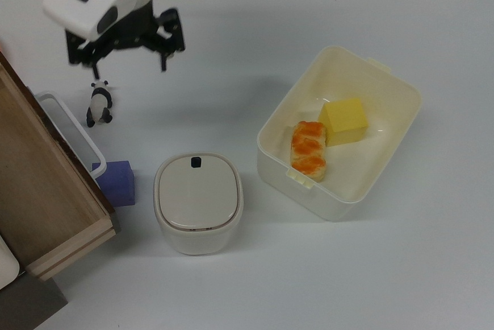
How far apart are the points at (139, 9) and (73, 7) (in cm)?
8.0
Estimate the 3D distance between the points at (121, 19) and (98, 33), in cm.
5.2
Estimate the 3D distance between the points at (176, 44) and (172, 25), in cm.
3.9
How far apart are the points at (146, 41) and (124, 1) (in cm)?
12.0
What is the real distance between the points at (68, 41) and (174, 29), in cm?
13.0
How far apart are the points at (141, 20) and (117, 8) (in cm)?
6.1
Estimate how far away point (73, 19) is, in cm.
50.0
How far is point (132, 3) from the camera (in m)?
0.526
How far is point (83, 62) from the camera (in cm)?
66.1
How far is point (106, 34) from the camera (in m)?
0.584
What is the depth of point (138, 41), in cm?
62.6
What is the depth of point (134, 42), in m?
0.628
